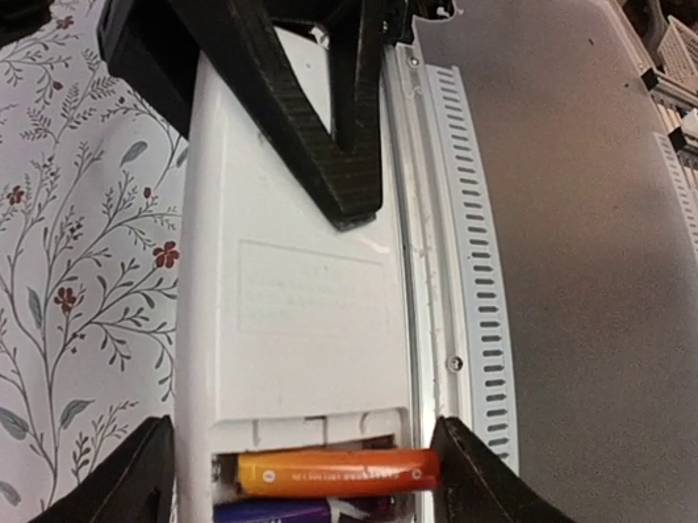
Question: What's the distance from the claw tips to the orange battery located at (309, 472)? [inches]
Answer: 0.7

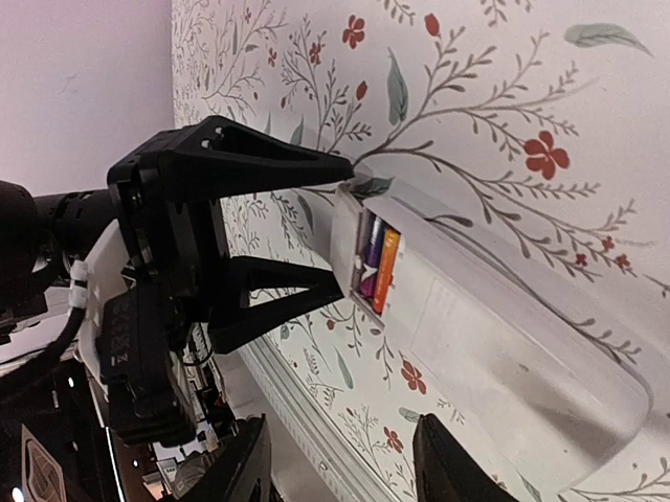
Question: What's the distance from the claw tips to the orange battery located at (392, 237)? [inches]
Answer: 2.8

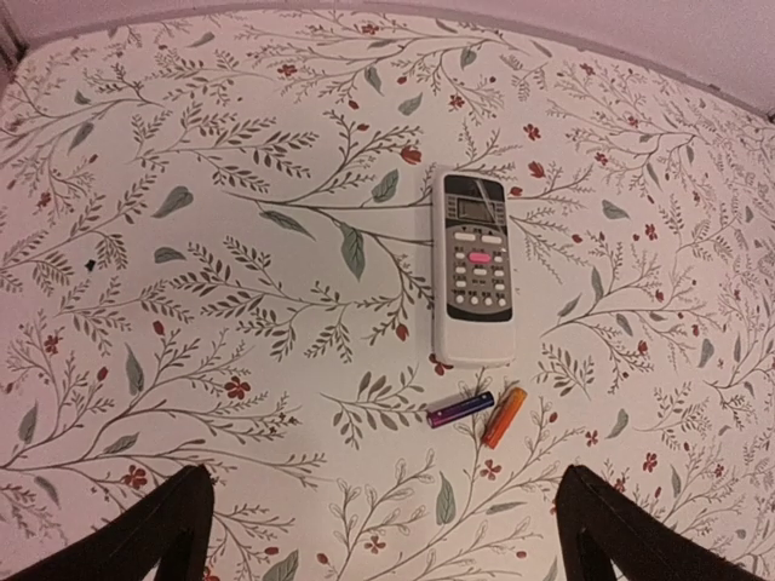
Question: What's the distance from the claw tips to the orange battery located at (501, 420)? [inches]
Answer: 6.8

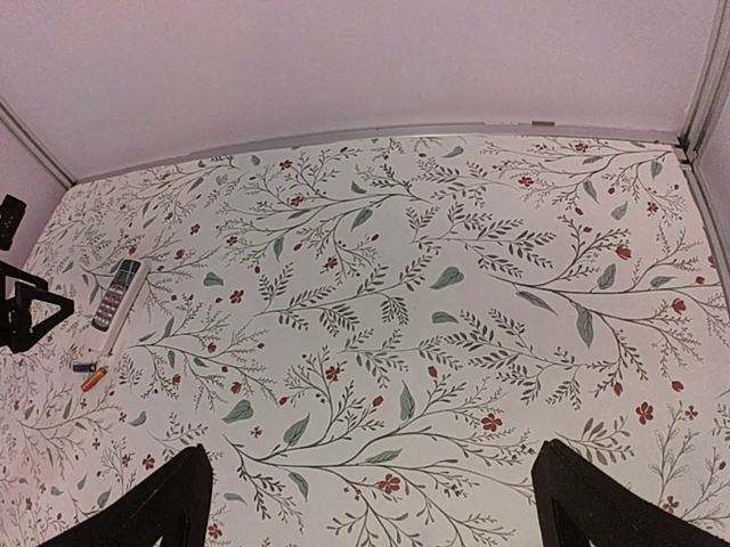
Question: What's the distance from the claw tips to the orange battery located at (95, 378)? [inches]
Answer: 17.6

